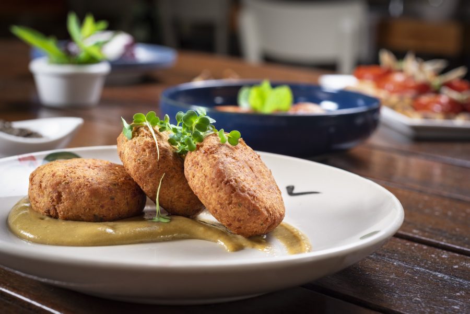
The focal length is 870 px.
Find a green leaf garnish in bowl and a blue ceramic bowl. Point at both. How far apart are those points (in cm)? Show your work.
Green leaf garnish in bowl: at (266, 97), depth ≈ 73.7 cm
Blue ceramic bowl: at (283, 127), depth ≈ 68.3 cm
Gap across the image ≈ 2.9 cm
Depth gap = 73.7 − 68.3 = 5.4 cm
Distance = √(gap across the image² + depth gap²) = √(2.9² + 5.4²) = 6.1 cm
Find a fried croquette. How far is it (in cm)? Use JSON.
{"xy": [85, 190], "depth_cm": 51.8}
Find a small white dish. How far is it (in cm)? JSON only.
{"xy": [69, 82], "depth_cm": 88.7}
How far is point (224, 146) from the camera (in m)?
0.524
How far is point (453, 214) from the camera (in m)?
0.624
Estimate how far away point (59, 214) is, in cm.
51.4
